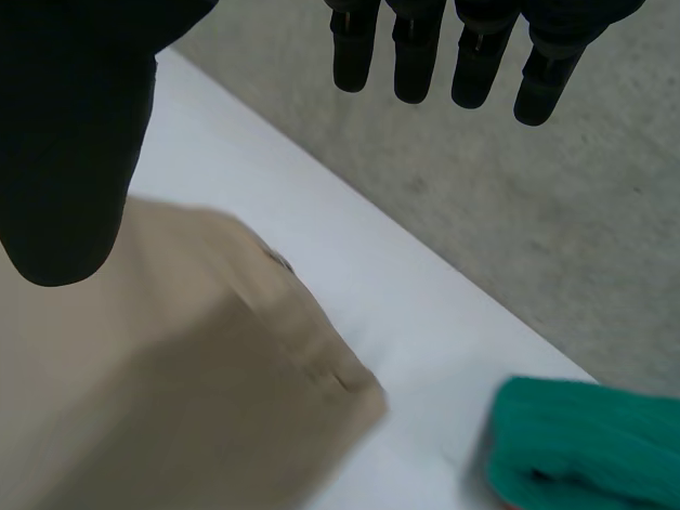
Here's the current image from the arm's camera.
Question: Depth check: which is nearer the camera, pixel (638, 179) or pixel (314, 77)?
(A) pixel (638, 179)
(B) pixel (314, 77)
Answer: A

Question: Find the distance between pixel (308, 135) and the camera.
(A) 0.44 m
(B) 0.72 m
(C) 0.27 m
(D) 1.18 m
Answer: B

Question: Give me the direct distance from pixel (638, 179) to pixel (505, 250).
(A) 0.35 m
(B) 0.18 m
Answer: B

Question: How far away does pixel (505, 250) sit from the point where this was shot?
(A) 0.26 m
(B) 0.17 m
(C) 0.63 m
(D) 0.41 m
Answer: C

